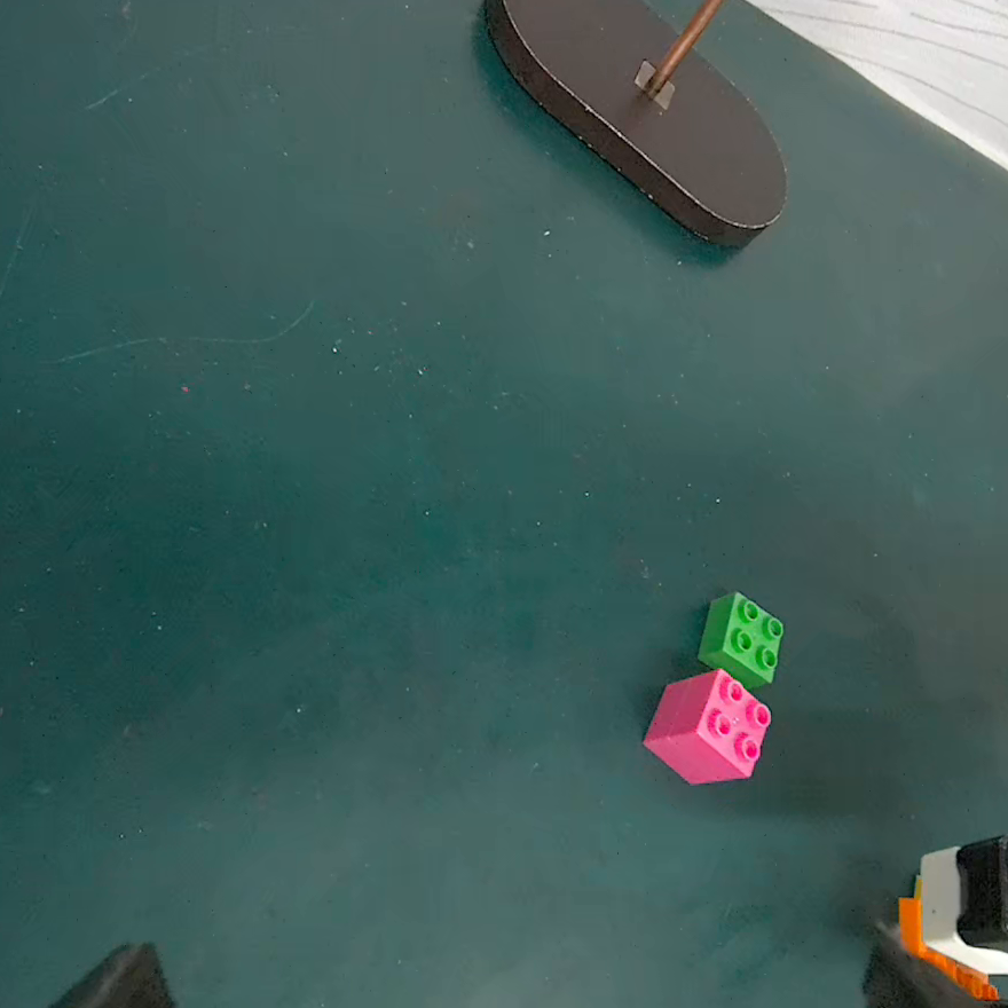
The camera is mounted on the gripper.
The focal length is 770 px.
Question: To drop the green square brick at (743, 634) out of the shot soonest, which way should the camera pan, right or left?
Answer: left

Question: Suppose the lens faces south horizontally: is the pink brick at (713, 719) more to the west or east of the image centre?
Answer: west

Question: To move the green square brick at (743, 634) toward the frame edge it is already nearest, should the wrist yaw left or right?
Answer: left

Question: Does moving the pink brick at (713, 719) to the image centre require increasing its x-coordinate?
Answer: no

